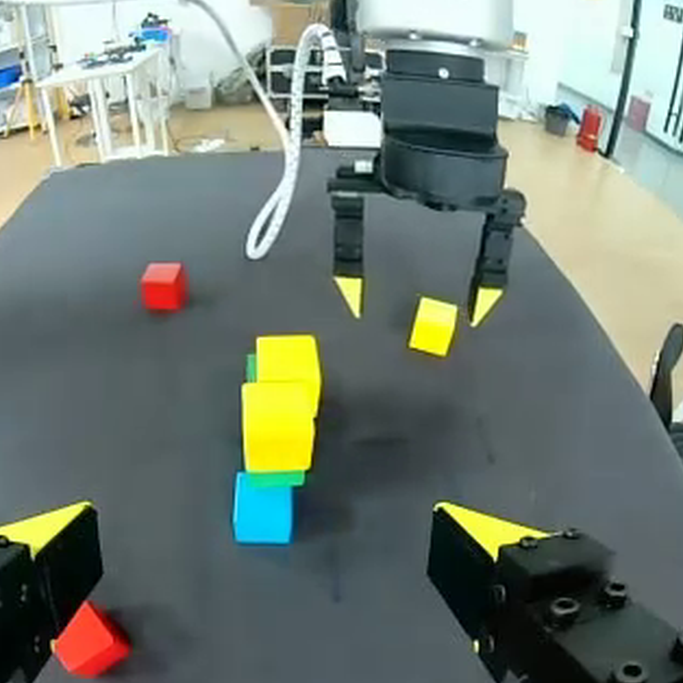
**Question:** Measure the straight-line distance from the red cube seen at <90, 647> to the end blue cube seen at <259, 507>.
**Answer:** Looks like 11.4 centimetres.

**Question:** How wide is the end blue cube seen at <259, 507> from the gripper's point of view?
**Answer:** 3.0 centimetres, roughly.

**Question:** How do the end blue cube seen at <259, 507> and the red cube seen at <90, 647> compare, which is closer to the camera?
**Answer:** The nearer one is the red cube.

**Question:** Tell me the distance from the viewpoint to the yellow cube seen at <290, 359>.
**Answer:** Estimated at 22.1 centimetres.

